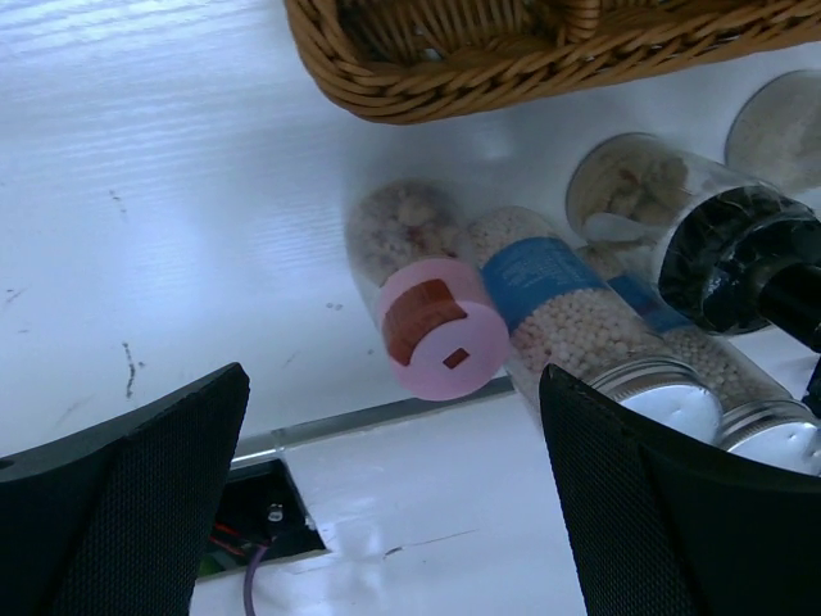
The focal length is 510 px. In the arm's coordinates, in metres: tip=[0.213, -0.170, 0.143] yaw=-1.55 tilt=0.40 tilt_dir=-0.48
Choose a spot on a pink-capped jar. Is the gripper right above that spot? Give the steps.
Pink-capped jar: pixel (438, 320)
Going straight down, the gripper lands at: (349, 216)
Error right in the picture ≈ 0.022 m
Error up in the picture ≈ -0.002 m
Picture right, in the arm's axes = (cos(yaw), sin(yaw)) = (cos(-1.55), sin(-1.55)) = (0.021, -1.000)
Picture up, in the arm's axes = (-sin(yaw), cos(yaw)) = (1.000, 0.021)
Move = error right × picture right + error up × picture up = 0.022 × (0.021, -1.000) + (-0.002) × (1.000, 0.021) = (-0.002, -0.022) m
Goal = tip + move = (0.213, -0.170) + (-0.002, -0.022) = (0.211, -0.192) m
Length of the move = √((-0.002)² + (-0.022)²) = 0.022 m
Lined up (within 0.02 m)? 0.022 ≥ 0.02, so no
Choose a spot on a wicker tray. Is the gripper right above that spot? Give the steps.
Wicker tray: pixel (540, 50)
Going straight down, the gripper lands at: (349, 216)
Error right in the picture ≈ 0.070 m
Error up in the picture ≈ 0.080 m
Picture right, in the arm's axes = (cos(yaw), sin(yaw)) = (cos(-1.55), sin(-1.55)) = (0.021, -1.000)
Picture up, in the arm's axes = (-sin(yaw), cos(yaw)) = (1.000, 0.021)
Move = error right × picture right + error up × picture up = 0.070 × (0.021, -1.000) + 0.080 × (1.000, 0.021) = (0.081, -0.068) m
Goal = tip + move = (0.213, -0.170) + (0.081, -0.068) = (0.294, -0.238) m
Length of the move = √(0.081² + (-0.068)²) = 0.106 m
Lined up (within 0.02 m)? 0.106 ≥ 0.02, so no
